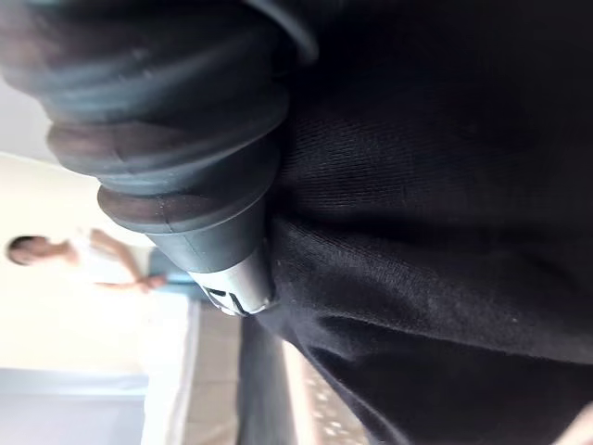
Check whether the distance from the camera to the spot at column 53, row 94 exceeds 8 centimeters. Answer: No
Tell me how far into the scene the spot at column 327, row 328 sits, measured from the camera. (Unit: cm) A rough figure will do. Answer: 8 centimeters
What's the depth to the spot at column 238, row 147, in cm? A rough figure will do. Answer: 6 centimeters
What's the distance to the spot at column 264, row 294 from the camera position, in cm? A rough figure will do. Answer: 8 centimeters
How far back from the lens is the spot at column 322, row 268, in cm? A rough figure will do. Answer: 7 centimeters
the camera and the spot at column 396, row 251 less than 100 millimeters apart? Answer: Yes
